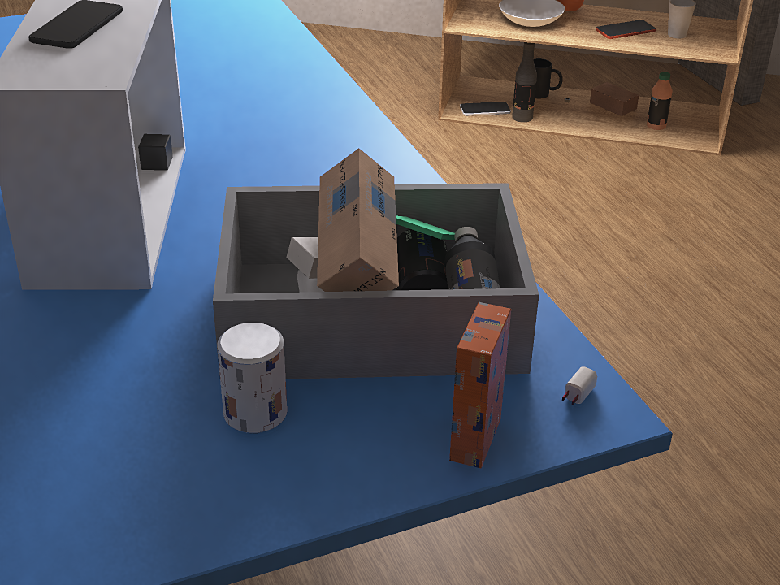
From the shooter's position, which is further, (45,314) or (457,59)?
(457,59)

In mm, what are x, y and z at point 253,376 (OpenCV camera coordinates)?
(-150, 93, 1248)

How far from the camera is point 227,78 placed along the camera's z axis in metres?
2.072

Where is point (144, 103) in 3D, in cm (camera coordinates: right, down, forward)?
(-38.8, -29.8, 178.8)

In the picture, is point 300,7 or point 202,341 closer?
point 202,341

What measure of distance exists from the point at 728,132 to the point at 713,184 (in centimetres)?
31.4

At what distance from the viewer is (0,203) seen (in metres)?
1.704

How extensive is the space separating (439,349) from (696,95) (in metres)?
2.346

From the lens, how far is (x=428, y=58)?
11.920ft

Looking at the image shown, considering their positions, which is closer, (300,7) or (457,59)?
(457,59)

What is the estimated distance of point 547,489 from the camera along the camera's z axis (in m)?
2.080

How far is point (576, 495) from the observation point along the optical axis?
2.069 meters

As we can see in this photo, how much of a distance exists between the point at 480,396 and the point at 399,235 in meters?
0.415

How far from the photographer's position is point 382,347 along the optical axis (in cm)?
136.1

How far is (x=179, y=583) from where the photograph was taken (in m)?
1.129

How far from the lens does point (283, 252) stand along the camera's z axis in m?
1.568

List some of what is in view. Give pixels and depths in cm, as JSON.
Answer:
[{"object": "charger", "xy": [580, 385], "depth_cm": 133.9}, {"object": "tile", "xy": [424, 227], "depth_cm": 144.0}]

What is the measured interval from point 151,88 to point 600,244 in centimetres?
133.8
